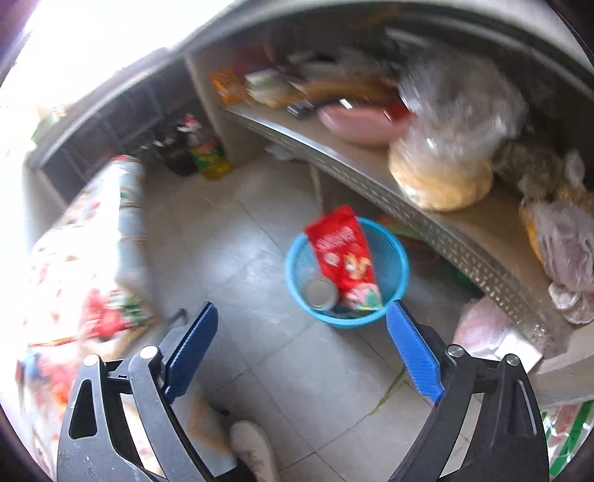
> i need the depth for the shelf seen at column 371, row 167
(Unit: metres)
Roughly 0.41 m.
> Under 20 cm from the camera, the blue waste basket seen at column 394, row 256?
No.
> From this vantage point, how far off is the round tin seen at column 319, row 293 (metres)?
Depth: 0.43 m.
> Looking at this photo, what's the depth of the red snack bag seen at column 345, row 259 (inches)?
Approximately 18 in.
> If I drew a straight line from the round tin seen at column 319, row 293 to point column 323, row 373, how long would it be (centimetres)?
My estimate is 27 cm.
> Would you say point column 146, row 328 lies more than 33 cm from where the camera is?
No.
